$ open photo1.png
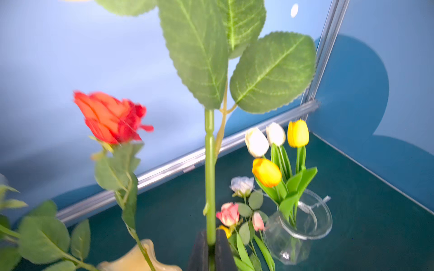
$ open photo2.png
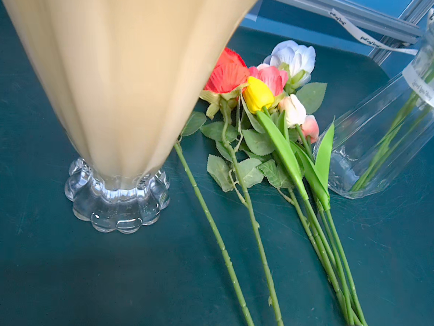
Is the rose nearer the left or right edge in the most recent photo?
Right
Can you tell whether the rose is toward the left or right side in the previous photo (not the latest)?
Left
